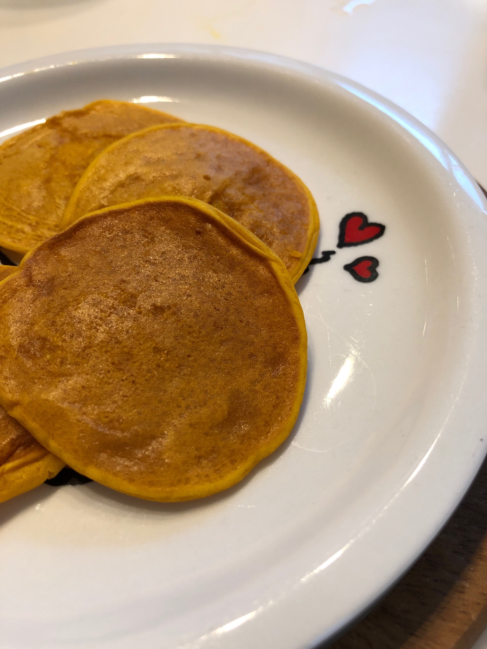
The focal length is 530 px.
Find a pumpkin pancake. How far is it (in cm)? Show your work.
Pixel: (205, 181)
Edges: (96, 158), (316, 213)
Apparent span = √((316 − 96)² + (213 − 158)²) = 227 px
Real span ≈ 8.3 cm
Depth = focal length × real span ÷ apparent span = 530 × 8.3 ÷ 227 = 19.4 cm
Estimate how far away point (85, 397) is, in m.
0.154
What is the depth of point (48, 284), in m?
0.163
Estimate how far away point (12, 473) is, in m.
0.148
